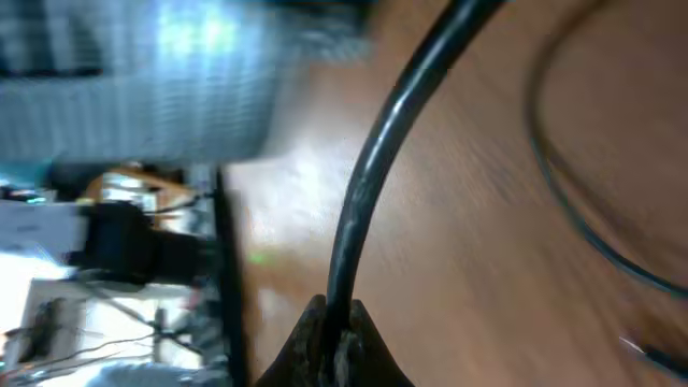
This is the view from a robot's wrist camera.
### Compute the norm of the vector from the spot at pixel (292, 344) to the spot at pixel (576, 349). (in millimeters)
206 mm

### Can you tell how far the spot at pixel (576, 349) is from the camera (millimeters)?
200 mm

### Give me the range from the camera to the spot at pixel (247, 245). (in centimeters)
44.2 cm

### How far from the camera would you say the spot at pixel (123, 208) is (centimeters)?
35.8 cm

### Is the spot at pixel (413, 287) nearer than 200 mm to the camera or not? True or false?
false

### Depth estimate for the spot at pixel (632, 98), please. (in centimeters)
21.4 cm

